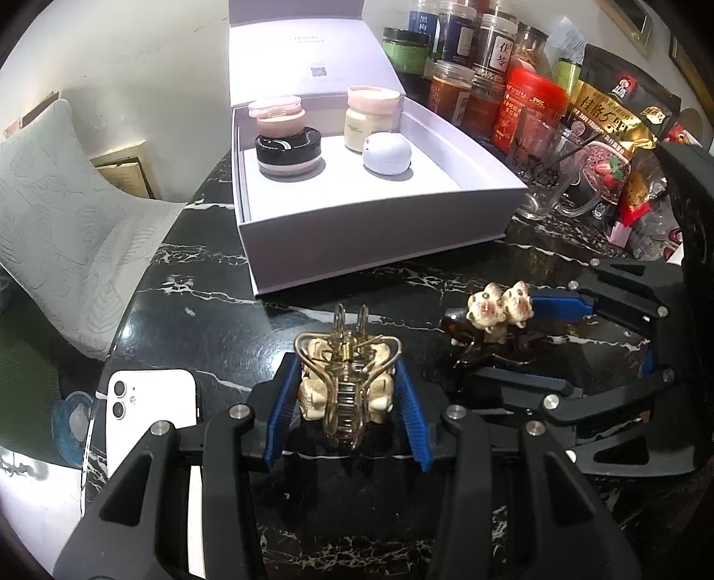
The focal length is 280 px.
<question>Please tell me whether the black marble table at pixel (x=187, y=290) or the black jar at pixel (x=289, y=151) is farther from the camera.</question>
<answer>black jar</answer>
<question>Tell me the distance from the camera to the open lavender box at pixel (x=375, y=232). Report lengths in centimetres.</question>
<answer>16.8</answer>
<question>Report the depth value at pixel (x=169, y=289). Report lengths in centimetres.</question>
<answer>17.3</answer>
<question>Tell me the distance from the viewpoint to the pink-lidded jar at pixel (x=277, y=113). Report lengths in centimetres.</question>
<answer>22.6</answer>
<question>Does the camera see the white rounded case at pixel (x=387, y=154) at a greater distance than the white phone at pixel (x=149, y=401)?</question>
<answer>yes</answer>
